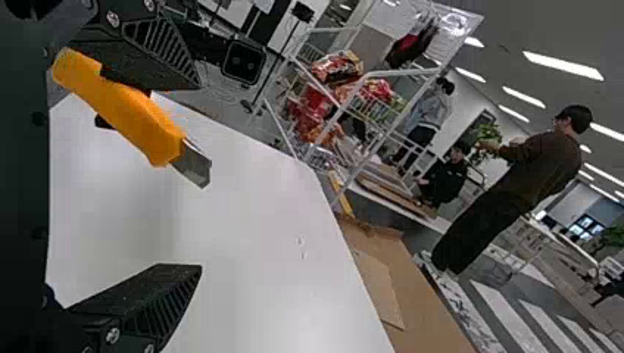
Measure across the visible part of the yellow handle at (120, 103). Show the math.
True span ≈ 2.7 cm
Edge pixels: (106, 120), (134, 88)
Span in the image = √((134 - 106)² + (120 - 88)²) = 43 px
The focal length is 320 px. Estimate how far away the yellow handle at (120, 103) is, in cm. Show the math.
Depth = focal length × true span / span in the image = 320 × 2.7 / 43 = 20.1 cm
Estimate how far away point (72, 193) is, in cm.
41.0
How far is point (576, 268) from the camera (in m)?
6.067
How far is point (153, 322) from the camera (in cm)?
13.1
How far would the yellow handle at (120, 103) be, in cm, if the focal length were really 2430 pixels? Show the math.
Depth = focal length × true span / span in the image = 2430 × 2.7 / 43 = 152.6 cm
